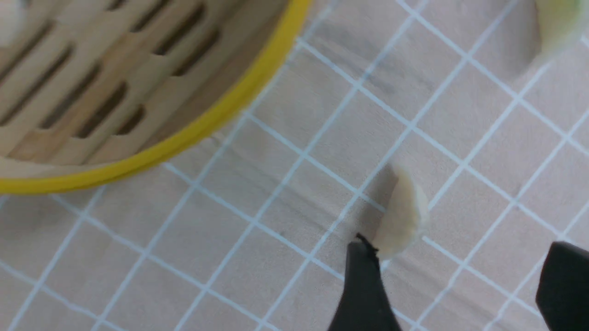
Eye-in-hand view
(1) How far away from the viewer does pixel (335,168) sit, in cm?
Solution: Roughly 24.9 cm.
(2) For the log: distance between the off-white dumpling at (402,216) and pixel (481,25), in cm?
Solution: Roughly 12.3 cm.
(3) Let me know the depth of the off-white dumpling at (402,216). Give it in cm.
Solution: Roughly 25.6 cm.
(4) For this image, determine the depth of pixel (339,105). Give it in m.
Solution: Roughly 0.245 m.
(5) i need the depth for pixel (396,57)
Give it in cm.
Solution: Roughly 24.5 cm.
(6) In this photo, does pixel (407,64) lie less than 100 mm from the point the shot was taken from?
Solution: No.
